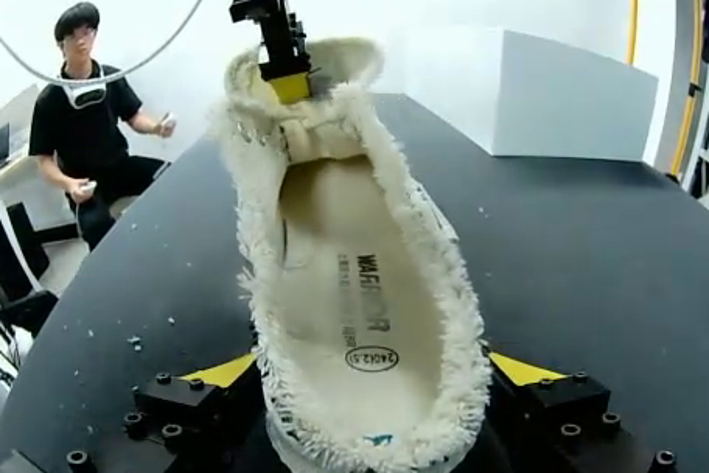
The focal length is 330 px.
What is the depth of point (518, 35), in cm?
26.1
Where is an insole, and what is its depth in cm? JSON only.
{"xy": [361, 318], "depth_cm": 12.6}
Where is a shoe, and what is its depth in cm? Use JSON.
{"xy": [375, 366], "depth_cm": 10.7}
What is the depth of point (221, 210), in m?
0.241
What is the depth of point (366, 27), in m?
1.190
